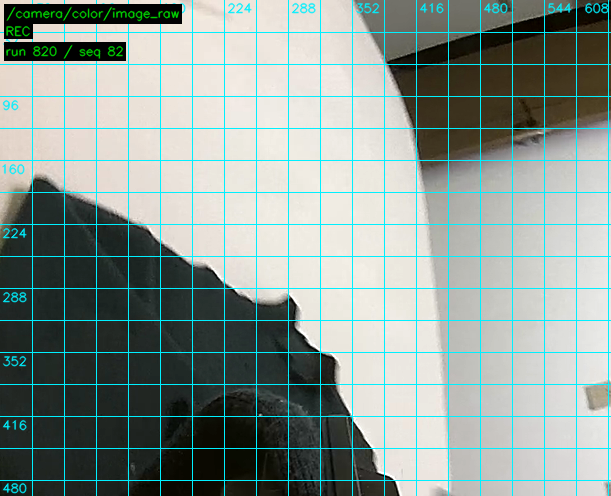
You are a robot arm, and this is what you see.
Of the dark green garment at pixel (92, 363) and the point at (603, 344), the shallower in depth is the dark green garment at pixel (92, 363).
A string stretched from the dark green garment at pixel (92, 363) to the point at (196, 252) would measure fifteen centimetres.
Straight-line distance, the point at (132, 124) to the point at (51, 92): seven centimetres.
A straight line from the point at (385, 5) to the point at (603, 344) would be two hundred sixty-eight centimetres long.
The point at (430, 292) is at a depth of one hundred seven centimetres.
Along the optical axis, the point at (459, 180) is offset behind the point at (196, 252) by two hundred one centimetres.
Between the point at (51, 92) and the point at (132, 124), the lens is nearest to the point at (51, 92).
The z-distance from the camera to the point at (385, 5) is three hundred twenty-six centimetres.
